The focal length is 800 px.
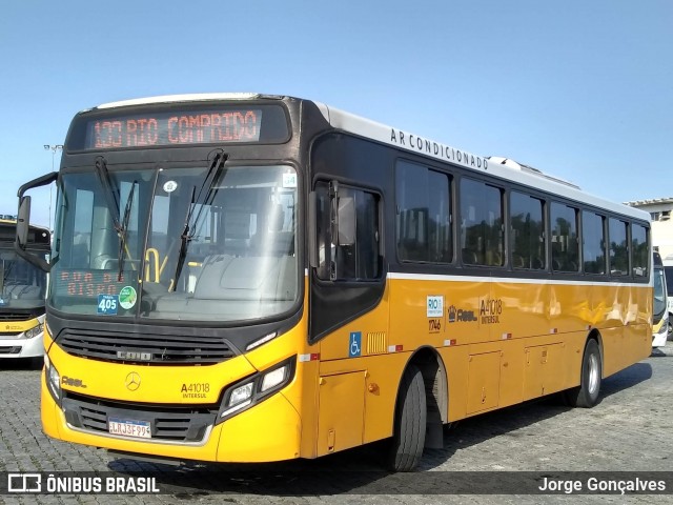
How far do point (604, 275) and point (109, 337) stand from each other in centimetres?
978

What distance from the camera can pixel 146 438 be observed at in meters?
6.32

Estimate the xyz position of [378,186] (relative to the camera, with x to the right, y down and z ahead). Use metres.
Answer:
(0.39, -0.62, 7.58)

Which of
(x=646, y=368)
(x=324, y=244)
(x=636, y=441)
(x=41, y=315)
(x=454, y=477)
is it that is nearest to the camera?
(x=324, y=244)

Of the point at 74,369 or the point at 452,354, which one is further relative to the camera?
the point at 452,354

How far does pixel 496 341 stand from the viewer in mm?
9805

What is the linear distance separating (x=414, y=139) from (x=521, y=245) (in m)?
3.09

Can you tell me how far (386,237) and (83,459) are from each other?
3895 mm

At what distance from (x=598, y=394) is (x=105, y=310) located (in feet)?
34.1

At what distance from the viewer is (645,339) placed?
1659 cm

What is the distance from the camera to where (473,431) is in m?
10.7

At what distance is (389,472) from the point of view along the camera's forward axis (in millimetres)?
8031

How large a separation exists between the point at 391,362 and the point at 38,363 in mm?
13558

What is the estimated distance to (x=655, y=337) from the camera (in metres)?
23.9

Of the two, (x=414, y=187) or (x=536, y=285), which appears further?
(x=536, y=285)

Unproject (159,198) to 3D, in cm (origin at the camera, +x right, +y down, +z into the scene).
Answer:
(-148, -45, 666)

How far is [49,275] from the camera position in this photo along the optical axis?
23.5 feet

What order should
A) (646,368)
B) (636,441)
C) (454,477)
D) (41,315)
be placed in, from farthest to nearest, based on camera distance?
(646,368) > (41,315) > (636,441) > (454,477)

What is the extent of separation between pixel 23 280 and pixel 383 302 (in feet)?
39.2

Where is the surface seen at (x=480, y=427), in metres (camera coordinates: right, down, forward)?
(2.00, 2.44, 11.10)

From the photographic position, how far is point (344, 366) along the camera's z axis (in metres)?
6.85

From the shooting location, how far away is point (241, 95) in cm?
679
